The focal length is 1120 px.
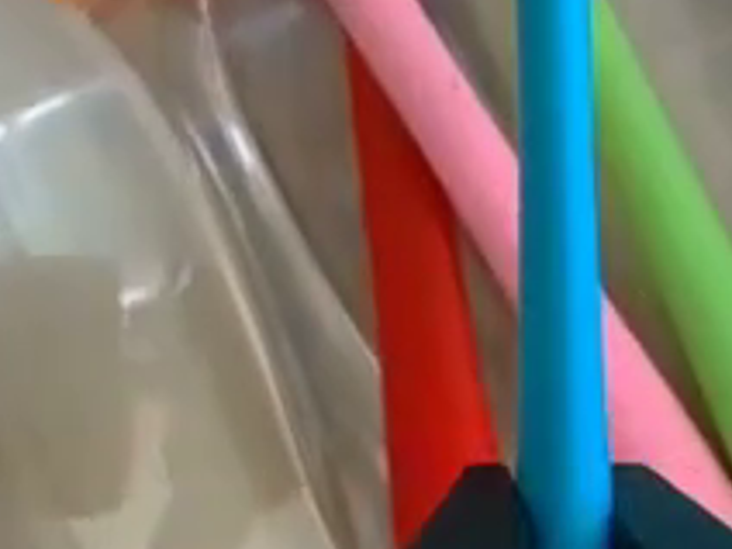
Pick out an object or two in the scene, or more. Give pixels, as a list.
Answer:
- clear bin (63, 378)

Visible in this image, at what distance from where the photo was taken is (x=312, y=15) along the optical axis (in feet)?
0.542

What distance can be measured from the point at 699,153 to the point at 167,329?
0.281 feet

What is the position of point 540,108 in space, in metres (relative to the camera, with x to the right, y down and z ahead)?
(0.015, -0.014, 0.097)

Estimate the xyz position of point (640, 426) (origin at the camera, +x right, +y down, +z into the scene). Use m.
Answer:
(0.042, 0.023, 0.167)

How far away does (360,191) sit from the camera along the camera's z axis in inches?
6.51

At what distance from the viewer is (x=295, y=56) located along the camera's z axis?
0.166m

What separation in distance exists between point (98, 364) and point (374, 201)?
0.047 metres

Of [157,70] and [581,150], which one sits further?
[157,70]

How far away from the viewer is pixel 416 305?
0.531 feet

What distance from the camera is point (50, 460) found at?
16.9cm

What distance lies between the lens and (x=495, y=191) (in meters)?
0.161

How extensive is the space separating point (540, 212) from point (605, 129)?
2.87 inches

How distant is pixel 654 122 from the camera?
166 mm

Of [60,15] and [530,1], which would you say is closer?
[530,1]

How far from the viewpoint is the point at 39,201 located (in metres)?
0.166
